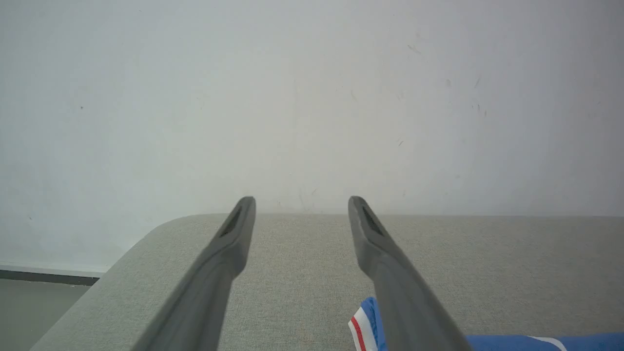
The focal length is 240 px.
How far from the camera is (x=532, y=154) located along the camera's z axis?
0.567 metres

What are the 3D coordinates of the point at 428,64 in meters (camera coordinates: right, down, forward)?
(0.252, -0.264, 0.504)

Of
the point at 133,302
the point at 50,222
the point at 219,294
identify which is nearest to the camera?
the point at 219,294

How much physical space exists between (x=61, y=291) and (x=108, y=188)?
517 millimetres

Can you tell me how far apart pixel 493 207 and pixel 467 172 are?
0.135 meters

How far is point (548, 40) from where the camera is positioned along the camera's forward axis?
47.2 centimetres

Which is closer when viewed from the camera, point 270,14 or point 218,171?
point 270,14

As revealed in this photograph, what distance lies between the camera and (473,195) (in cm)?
61.6

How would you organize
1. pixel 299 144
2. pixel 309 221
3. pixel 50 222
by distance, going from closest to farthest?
1. pixel 309 221
2. pixel 299 144
3. pixel 50 222

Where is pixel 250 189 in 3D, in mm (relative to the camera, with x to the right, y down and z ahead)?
(-162, 8, 639)

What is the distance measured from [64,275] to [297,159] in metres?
0.961

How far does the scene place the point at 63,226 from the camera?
0.724m

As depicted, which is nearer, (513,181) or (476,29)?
(476,29)

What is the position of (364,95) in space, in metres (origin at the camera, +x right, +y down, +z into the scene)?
(0.119, -0.206, 0.536)

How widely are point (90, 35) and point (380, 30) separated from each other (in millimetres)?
641

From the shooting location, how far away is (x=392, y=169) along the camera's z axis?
0.599 m

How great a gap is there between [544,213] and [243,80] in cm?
85.1

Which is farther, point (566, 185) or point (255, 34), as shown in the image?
point (566, 185)

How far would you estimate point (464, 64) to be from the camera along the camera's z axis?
1.642 ft

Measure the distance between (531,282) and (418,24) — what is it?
0.497 meters

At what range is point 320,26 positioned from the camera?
487 millimetres

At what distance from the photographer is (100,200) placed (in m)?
0.675

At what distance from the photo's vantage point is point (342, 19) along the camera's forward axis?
1.578ft
